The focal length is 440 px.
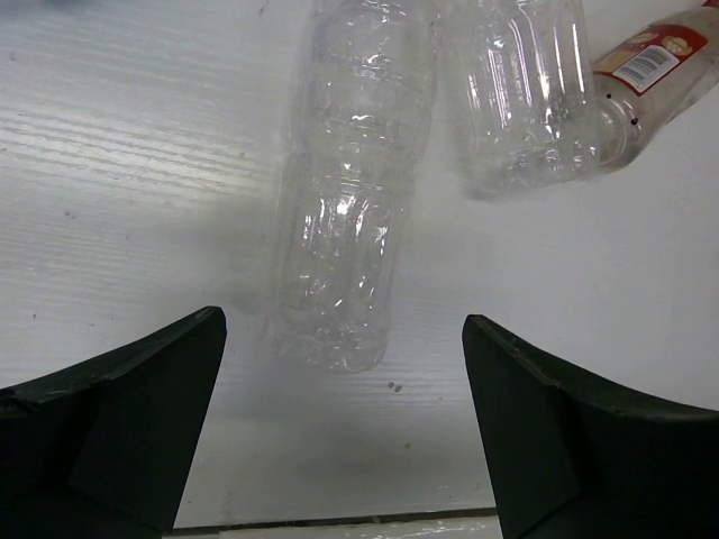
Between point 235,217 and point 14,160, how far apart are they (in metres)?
0.096

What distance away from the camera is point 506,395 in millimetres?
106

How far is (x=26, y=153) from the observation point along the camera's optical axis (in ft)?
0.626

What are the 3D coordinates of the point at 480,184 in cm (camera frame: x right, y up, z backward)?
(7.0, 5.2, -25.7)

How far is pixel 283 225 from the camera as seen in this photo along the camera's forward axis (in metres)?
0.227

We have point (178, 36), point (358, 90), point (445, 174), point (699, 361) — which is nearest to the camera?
point (178, 36)

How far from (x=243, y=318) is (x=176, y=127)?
0.098m

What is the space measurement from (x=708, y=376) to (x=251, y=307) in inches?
13.68

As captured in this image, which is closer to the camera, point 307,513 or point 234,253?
point 234,253

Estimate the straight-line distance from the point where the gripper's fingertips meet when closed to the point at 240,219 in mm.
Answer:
99

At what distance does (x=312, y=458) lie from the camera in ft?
0.821

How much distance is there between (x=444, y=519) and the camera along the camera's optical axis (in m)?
0.282

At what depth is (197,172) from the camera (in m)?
0.212

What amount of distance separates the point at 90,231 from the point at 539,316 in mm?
257

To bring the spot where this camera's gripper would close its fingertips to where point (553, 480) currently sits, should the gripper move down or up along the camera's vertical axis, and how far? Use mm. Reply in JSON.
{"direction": "down", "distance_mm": 21}

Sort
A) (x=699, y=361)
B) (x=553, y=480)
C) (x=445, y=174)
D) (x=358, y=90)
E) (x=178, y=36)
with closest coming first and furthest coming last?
(x=553, y=480) < (x=178, y=36) < (x=358, y=90) < (x=445, y=174) < (x=699, y=361)

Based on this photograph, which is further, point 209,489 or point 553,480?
point 209,489

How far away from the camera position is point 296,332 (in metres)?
0.237

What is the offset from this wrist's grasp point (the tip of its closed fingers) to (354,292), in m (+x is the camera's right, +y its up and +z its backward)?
(0.003, 0.006, -0.094)

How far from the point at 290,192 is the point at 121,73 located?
9.2cm

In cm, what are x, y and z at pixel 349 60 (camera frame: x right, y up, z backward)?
(-0.5, 11.0, -22.5)

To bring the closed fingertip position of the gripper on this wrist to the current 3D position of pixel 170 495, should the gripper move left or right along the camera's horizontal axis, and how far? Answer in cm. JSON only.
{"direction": "left", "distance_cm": 4.2}

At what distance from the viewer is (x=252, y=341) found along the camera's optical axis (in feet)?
0.758

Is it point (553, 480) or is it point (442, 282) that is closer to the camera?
point (553, 480)

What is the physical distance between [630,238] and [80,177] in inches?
12.80

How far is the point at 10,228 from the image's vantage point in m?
0.193

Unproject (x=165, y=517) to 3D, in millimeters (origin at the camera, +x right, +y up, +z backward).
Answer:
(-48, -61, -109)
